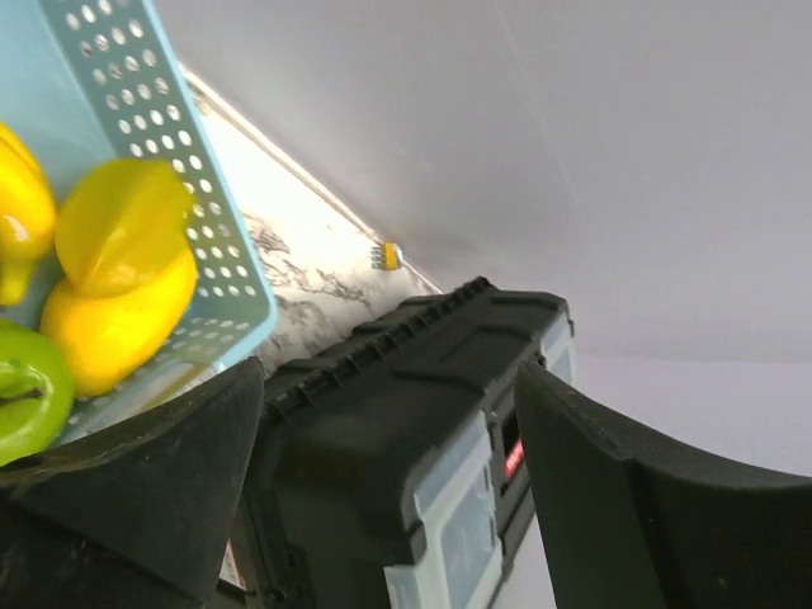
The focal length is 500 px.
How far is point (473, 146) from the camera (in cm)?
41.0
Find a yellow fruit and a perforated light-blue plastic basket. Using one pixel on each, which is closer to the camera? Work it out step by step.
Yellow fruit: at (105, 336), depth ≈ 26.9 cm
Perforated light-blue plastic basket: at (94, 94), depth ≈ 29.9 cm
Comparison: 26.9 < 29.9
Closer to the camera: yellow fruit
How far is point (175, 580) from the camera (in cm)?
9.3
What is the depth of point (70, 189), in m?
0.295
